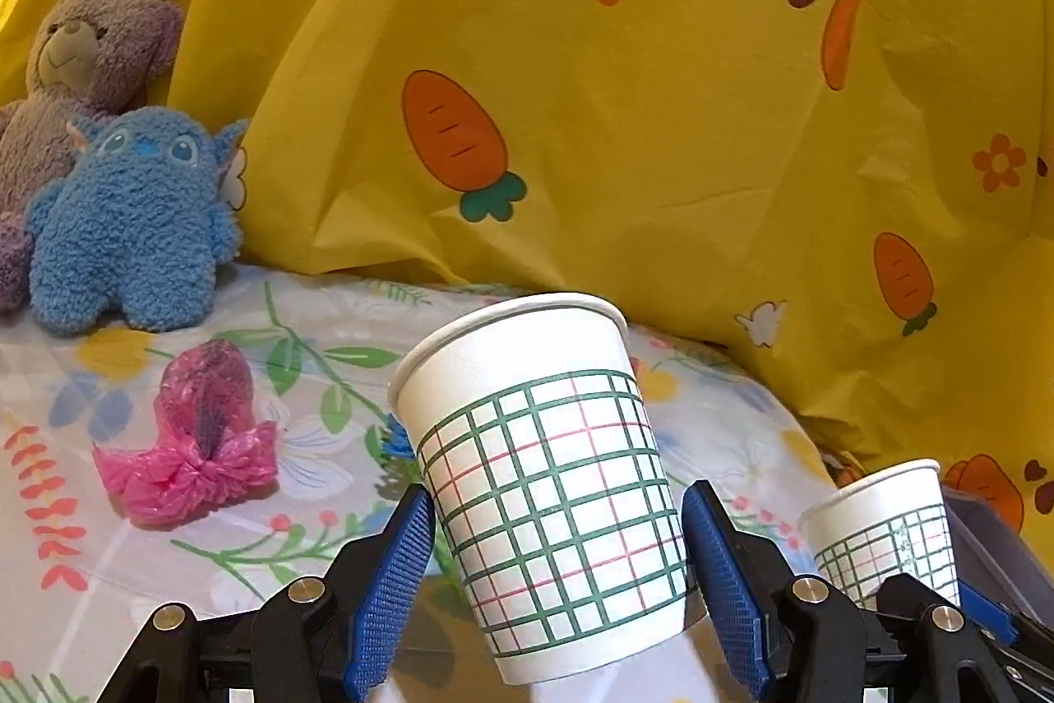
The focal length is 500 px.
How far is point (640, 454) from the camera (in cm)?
10.4
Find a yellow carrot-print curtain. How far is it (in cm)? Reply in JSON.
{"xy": [688, 93], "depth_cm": 35.8}
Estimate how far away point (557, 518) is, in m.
0.09
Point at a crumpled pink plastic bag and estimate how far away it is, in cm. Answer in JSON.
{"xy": [194, 446], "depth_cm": 18.8}
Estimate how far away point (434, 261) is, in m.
0.46
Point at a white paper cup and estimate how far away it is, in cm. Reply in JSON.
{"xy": [547, 471], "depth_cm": 9.6}
